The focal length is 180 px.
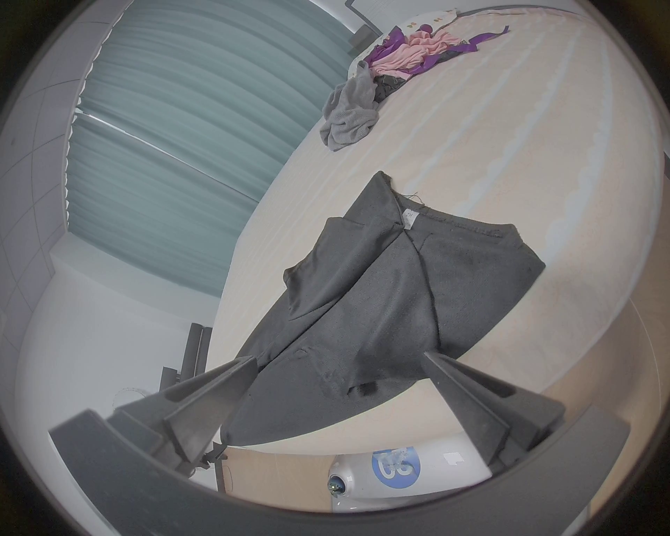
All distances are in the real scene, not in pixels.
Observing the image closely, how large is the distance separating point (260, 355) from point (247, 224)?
1312mm

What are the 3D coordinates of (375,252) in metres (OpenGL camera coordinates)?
(0.040, 0.016, -0.172)

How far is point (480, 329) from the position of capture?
9.2 cm

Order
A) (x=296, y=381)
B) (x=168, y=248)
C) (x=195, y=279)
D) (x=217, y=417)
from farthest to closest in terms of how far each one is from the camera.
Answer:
(x=195, y=279)
(x=168, y=248)
(x=296, y=381)
(x=217, y=417)

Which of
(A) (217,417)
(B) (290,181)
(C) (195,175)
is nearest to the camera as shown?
(A) (217,417)

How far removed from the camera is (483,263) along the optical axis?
0.100 meters

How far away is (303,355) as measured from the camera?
20.0 centimetres

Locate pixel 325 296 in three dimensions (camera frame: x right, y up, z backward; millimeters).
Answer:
(-10, -32, -204)

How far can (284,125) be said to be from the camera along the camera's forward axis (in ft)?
3.939

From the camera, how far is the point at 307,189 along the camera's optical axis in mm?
462

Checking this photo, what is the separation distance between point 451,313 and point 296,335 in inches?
7.40

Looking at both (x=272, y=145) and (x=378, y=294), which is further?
(x=272, y=145)

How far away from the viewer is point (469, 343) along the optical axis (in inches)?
3.70

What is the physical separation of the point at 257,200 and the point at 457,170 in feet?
5.743

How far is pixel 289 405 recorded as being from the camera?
19.0cm

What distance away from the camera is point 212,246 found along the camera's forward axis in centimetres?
176.9

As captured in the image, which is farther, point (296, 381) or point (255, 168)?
point (255, 168)

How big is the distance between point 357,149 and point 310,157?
0.375 metres

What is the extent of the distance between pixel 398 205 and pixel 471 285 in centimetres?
11.3

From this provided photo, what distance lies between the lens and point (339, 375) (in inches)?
5.96

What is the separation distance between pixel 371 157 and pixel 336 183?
0.293 ft

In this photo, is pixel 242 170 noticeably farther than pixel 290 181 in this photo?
Yes

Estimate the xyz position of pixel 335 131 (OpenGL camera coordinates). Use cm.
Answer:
(0.2, 30.6, -34.4)
